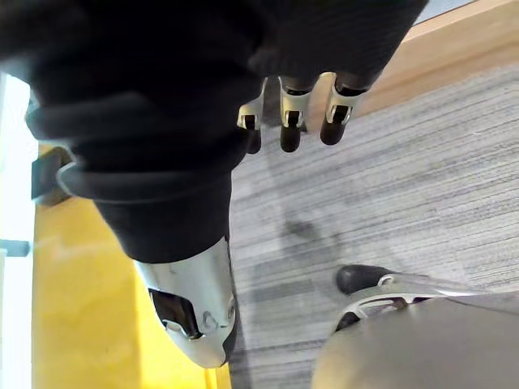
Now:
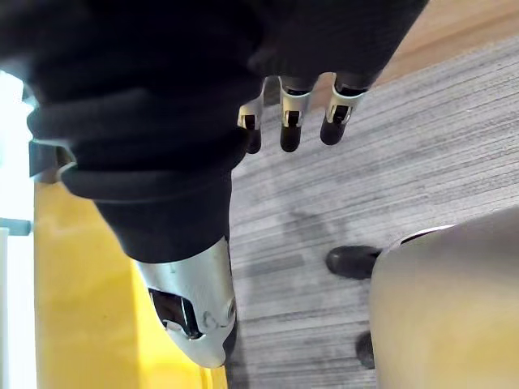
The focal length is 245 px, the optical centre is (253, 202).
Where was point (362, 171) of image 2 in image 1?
[372, 193]
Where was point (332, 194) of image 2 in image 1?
[340, 216]
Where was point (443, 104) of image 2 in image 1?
[451, 127]
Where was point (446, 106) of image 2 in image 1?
[455, 129]
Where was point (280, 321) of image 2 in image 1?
[289, 349]
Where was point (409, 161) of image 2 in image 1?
[420, 184]
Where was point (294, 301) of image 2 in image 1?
[303, 328]
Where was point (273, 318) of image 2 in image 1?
[281, 345]
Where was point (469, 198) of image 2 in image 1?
[482, 223]
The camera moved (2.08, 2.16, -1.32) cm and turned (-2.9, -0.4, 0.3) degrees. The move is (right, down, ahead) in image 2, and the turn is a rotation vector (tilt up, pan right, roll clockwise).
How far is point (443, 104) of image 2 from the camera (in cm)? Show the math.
Match in image 1: (451, 127)
Lens distortion: small
Corrected for the turn = (451, 127) rotated by (2.9, 0.4, -0.3) degrees = (457, 112)
Disparity in x = 457 − 443 = 14 px
Pixels from centre = 457 − 253 = 204 px
Depth = (focal length × move right − pixels from centre × move ahead) ÷ disparity = (245 × 2.08 − 204 × (-1.32)) ÷ 14 = (509.6 − (-269.28)) ÷ 14 = 778.88 ÷ 14 = 55.6 cm
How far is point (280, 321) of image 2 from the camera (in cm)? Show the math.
Match in image 1: (289, 349)
Lens distortion: small
Corrected for the turn = (289, 349) rotated by (2.9, 0.4, -0.3) degrees = (290, 333)
Disparity in y = 333 − 321 = 12 px
Pixels from centre = 333 − 202 = 131 px
Depth = (focal length × move down − pixels from centre × move ahead) ÷ disparity = (245 × 2.16 − 131 × (-1.32)) ÷ 12 = (529.2 − (-172.92)) ÷ 12 = 702.12 ÷ 12 = 58.5 cm
